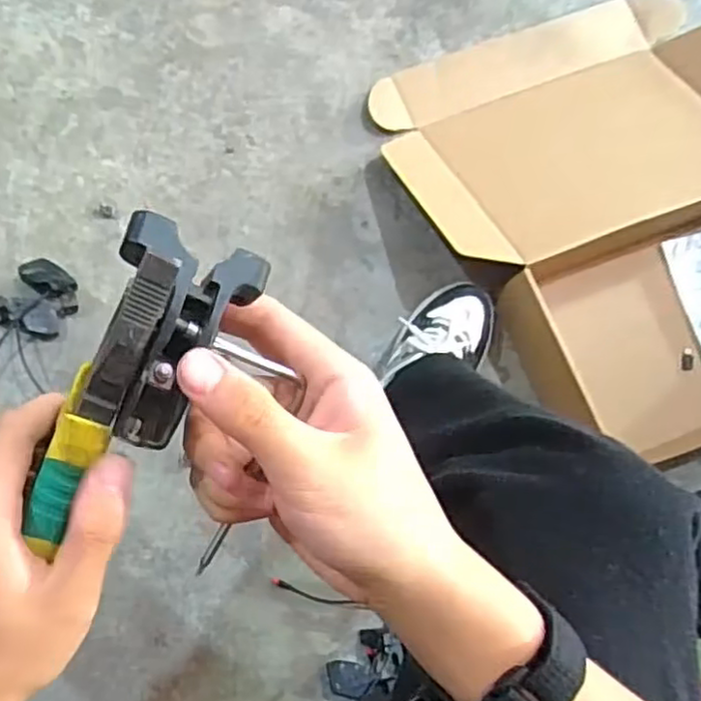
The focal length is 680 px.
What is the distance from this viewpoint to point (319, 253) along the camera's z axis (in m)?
0.94

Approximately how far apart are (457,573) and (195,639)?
1.954 feet

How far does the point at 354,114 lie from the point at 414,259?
0.21m

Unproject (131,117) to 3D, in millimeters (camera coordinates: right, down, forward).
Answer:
(-302, -301, 934)

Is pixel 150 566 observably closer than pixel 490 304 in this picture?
Yes

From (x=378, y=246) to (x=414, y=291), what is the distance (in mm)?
81

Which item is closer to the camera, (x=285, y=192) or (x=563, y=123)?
(x=285, y=192)

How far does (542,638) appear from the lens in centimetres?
26.0

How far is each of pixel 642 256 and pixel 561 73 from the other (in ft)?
0.92

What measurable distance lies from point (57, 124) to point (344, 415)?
2.722 feet

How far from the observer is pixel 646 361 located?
40.19 inches

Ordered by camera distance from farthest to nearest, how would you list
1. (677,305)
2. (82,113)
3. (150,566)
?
(677,305) > (82,113) > (150,566)

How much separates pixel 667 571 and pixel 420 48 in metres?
0.88

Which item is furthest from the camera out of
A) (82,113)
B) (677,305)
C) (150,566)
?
(677,305)

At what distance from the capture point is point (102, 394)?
221 millimetres

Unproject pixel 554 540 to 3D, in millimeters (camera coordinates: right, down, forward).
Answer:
(94, 97, 348)

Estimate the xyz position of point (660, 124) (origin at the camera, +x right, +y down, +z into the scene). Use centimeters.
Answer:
(38.7, -27.8, 110.1)

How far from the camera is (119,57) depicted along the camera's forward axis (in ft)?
3.13

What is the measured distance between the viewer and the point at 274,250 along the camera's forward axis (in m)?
0.92

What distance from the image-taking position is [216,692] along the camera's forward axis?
724mm

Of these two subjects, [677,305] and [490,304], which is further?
[677,305]

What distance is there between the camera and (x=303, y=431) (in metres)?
0.23

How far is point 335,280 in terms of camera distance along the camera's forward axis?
93.2cm
